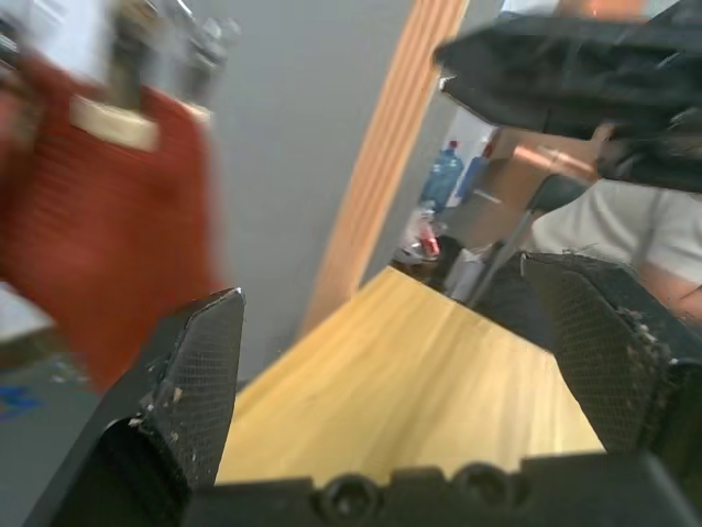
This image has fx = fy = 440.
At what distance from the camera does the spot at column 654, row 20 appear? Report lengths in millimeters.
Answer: The camera is separated from the spot at column 654, row 20 by 115 mm.
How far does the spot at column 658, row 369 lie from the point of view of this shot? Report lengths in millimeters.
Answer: The spot at column 658, row 369 lies at roughly 61 mm from the camera.
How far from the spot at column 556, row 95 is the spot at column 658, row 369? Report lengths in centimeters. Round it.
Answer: The estimated distance from the spot at column 556, row 95 to the spot at column 658, row 369 is 9 cm.
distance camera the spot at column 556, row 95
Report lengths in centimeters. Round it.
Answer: Along the camera's viewing axis, the spot at column 556, row 95 is 13 cm out.
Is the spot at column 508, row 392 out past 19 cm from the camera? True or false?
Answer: True.
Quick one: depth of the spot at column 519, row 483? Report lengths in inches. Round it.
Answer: The depth of the spot at column 519, row 483 is 2 in.
